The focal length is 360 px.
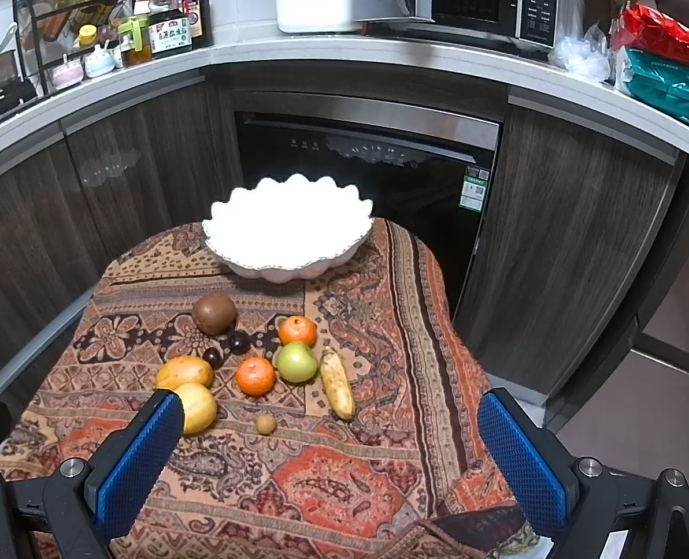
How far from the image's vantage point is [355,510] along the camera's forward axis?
0.968 ft

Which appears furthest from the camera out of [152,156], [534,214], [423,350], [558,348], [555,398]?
[555,398]

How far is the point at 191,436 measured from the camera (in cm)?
35.0

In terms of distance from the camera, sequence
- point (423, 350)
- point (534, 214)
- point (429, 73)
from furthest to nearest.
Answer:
point (534, 214) → point (429, 73) → point (423, 350)

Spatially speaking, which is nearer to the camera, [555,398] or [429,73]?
[429,73]

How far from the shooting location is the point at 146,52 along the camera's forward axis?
2.058 feet

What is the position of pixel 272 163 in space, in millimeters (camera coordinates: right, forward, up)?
(-169, 805, 277)

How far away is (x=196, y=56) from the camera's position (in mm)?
617

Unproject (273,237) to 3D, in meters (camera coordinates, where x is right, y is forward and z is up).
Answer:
(-0.128, 0.630, 0.075)

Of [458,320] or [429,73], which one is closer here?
[429,73]

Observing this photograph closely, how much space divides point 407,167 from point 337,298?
0.991 ft

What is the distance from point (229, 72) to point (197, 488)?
80.3cm

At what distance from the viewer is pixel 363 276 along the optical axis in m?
0.564

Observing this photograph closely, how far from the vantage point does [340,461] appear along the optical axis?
0.333 m

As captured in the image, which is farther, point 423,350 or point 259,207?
point 259,207

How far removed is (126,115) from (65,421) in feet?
1.844

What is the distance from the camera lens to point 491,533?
0.227 m

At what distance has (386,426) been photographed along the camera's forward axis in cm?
36.7

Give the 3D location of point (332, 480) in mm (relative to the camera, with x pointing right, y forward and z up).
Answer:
(-11, 317, -202)

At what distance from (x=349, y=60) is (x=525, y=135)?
0.334 meters

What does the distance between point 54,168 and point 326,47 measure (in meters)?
0.534

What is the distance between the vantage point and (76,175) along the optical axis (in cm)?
50.3

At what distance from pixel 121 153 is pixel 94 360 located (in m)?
0.414
